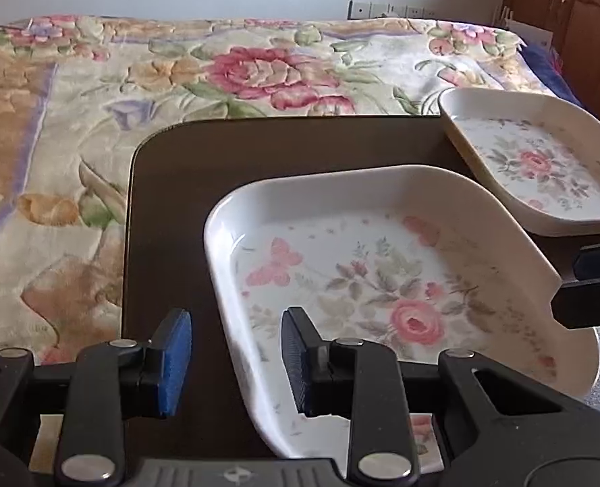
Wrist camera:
How much farther pixel column 225, row 16 is than pixel column 473, row 158 from the camera: 58.4 in.
In the comparison between pixel column 567, row 42 and pixel column 257, row 83, the closer to the camera is pixel column 257, row 83.
The camera sees pixel column 428, row 267 at a depth of 8.9 in.
From the viewpoint of this photo, pixel column 409, row 86 is 38.6 in away.
From where the picture was taken, pixel column 184, row 42 is about 39.9 in away.
